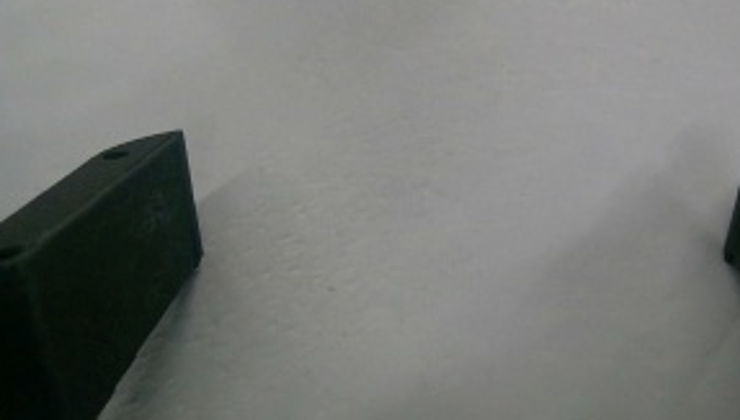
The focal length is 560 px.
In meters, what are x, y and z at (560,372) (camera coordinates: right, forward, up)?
(0.031, 0.090, -0.026)

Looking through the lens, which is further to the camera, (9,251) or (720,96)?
(720,96)

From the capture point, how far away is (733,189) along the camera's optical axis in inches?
3.91

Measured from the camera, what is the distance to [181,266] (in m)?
0.09

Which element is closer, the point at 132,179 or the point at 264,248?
the point at 132,179

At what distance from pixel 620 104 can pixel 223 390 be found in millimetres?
90

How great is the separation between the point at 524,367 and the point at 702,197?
0.05 metres

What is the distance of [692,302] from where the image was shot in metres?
0.09

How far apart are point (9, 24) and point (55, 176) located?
40mm

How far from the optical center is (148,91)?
0.376ft

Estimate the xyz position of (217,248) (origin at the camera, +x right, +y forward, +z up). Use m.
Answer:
(-0.026, 0.102, -0.007)

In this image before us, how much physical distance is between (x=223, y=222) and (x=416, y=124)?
40mm

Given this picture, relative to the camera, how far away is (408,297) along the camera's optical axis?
0.317ft

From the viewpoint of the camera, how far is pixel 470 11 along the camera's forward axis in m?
0.12

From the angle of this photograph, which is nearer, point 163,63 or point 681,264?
point 681,264

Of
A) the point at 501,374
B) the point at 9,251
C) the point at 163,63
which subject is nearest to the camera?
the point at 9,251

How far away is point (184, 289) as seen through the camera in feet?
0.33

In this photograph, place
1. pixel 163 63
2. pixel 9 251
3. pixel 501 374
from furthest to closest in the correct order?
1. pixel 163 63
2. pixel 501 374
3. pixel 9 251

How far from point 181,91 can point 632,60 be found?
0.09 meters

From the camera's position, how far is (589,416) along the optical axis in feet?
0.29

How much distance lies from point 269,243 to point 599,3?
8.6 cm

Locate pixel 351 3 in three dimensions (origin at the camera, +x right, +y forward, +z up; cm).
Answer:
(-0.4, 11.9, 4.5)

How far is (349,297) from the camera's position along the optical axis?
0.320ft
